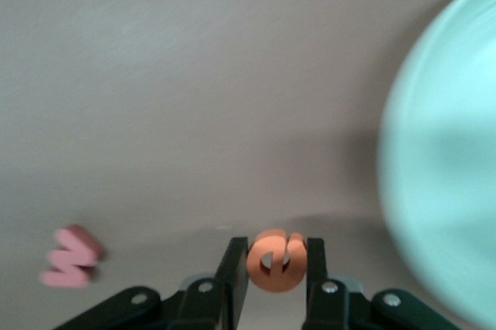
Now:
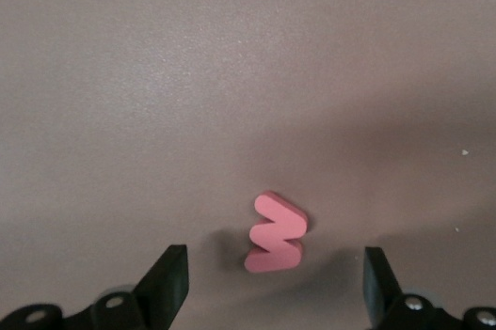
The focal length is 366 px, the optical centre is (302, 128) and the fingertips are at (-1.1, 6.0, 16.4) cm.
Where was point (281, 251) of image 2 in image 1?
[71, 272]
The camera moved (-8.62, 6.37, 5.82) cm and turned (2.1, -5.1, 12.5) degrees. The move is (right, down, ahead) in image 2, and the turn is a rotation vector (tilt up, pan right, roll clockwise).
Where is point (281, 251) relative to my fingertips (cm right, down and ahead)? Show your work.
Same point in image 1: (71, 272)
Lens distortion: small
With the camera's turn undone = (71, 272) rotated by (-2.1, 5.1, -12.5) degrees = (147, 323)
Shift in x = 147 - 281 = -134 px
Pixels from centre = 147 - 302 = -155 px
Depth = (focal length × move right - pixels from centre × move ahead) / shift = (366 × (-8.62) - (-155) × 5.82) / (-134) = (-3154.92 - (-902.1)) / (-134) = -2252.82 / (-134) = 16.8 cm
Right of the camera = (x - centre x) × depth / focal length = (281 - 302) × 16.8 / 366 = -1.0 cm
Down from the camera = (y - centre y) × depth / focal length = (251 - 128) × 16.8 / 366 = 5.6 cm
From the fingertips = (right, down, depth) - fingertips = (-1.0, 5.6, 16.8) - (-1.1, 6.0, 16.4) = (0.1, -0.4, 0.4) cm
Would the fingertips close on that exact spot? yes
